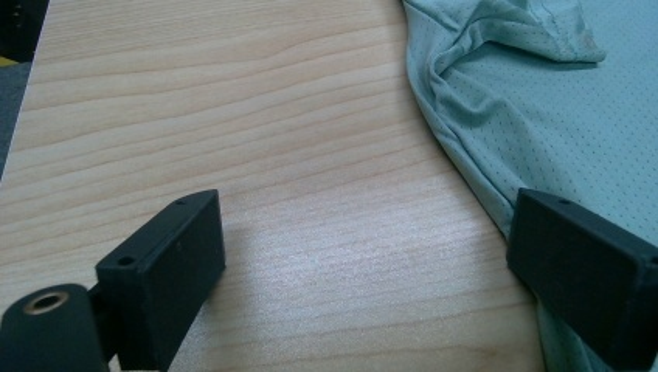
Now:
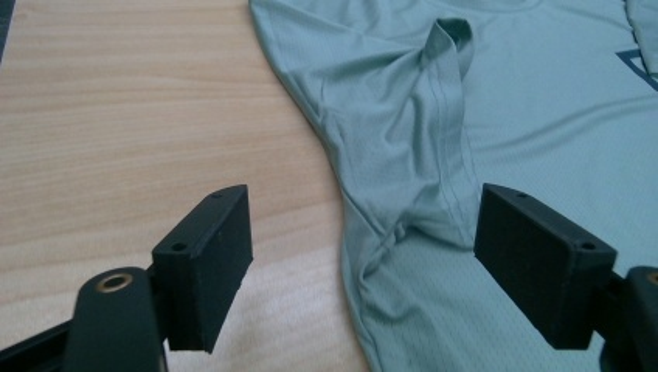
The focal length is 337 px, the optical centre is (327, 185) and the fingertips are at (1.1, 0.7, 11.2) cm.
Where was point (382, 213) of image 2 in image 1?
[454, 6]
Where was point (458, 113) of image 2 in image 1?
out of view
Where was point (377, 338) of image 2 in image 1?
[459, 132]
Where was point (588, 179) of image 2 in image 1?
out of view
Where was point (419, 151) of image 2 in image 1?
out of view
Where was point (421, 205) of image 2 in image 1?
[502, 1]
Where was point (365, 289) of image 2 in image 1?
[437, 82]
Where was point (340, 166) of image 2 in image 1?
out of view
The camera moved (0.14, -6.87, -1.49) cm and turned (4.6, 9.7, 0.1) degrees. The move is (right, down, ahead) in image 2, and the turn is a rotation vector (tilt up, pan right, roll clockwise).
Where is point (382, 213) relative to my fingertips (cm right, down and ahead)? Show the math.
Match in image 1: (454, 6)
Lens distortion: small
Without the rotation = (454, 6) rotated by (-4.6, -9.7, -0.1) degrees = (389, 46)
Parallax in y = 46 - 213 = -167 px
Pixels from centre = 46 - 185 = -139 px
Depth = (focal length * move down - pixels from centre * move ahead) / parallax = (337 * (-6.87) - (-139) * (-1.49)) / (-167) = (-2315.19 - 207.11) / (-167) = -2522.3 / (-167) = 15.1 cm
Right of the camera = (x - centre x) * depth / focal length = (382 - 327) * 15.1 / 337 = 2.5 cm
Down from the camera = (y - centre y) * depth / focal length = (213 - 185) * 15.1 / 337 = 1.3 cm
From the fingertips = (right, down, depth) - fingertips = (2.5, 1.3, 15.1) - (1.1, 0.7, 11.2) = (1.4, 0.6, 3.9) cm
Would closing now pinch that exact spot? no
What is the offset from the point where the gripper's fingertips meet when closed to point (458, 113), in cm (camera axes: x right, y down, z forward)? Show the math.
Match in image 1: out of view, so can't triangulate
Depth by eye ≈ 19.7 cm
Right of the camera = (x - centre x) * depth / focal length = (458 - 327) * 19.7 / 337 = 7.7 cm
Down from the camera = (y - centre y) * depth / focal length = (113 - 185) * 19.7 / 337 = -4.2 cm
From the fingertips = (right, down, depth) - fingertips = (7.7, -4.2, 19.7) - (1.1, 0.7, 11.2) = (6.6, -4.9, 8.5) cm
Would closing now pinch that exact spot? no
